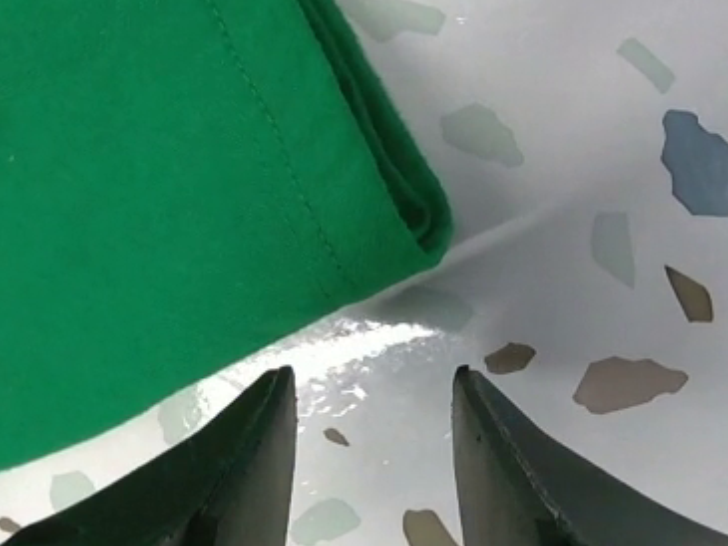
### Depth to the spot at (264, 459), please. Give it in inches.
Roughly 4 inches.

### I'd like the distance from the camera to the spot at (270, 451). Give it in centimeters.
Roughly 11 centimeters.

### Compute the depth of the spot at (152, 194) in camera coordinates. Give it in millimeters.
Roughly 165 millimeters.

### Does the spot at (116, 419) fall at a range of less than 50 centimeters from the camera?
Yes.

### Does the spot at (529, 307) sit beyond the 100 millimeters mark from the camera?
Yes.

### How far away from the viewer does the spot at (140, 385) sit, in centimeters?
Roughly 19 centimeters.

